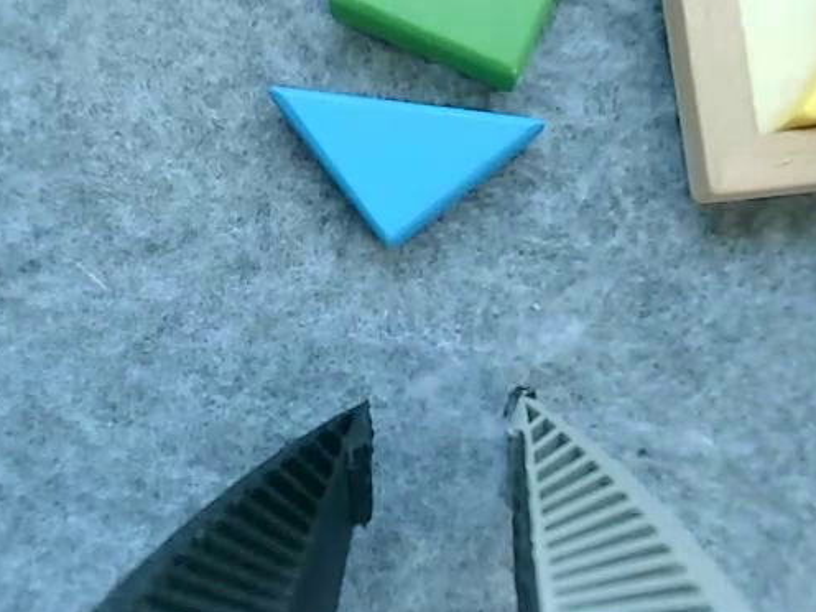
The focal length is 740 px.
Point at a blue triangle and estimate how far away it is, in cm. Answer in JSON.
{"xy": [408, 150], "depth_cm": 12.2}
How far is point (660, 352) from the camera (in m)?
0.127
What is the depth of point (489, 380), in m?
0.127
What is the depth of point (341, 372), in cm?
12.7
